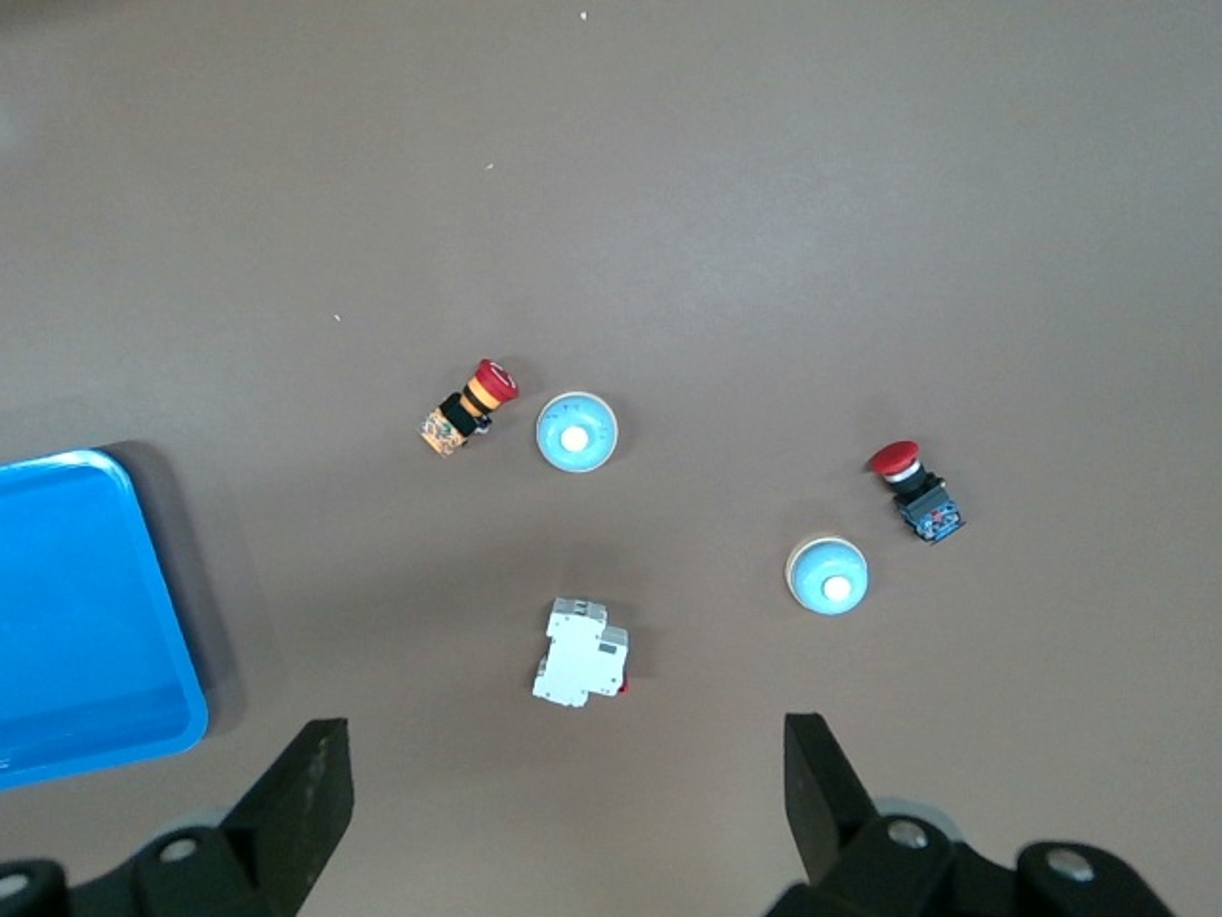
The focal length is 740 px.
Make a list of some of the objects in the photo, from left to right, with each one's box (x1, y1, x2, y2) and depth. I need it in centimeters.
blue plastic tray: [0, 451, 208, 789]; 63.2 cm
small toy figure: [420, 359, 517, 455]; 56.4 cm
small toy figure: [533, 598, 628, 707]; 58.7 cm
blue round lid: [537, 392, 619, 474]; 55.3 cm
blue round lid: [787, 539, 869, 615]; 57.4 cm
small toy figure: [871, 441, 962, 544]; 56.6 cm

